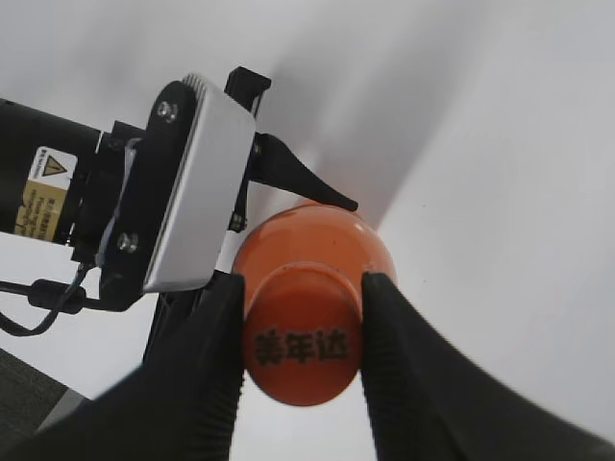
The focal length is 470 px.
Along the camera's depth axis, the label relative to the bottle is farther.
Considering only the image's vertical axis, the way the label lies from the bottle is up.
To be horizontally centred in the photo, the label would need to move right.
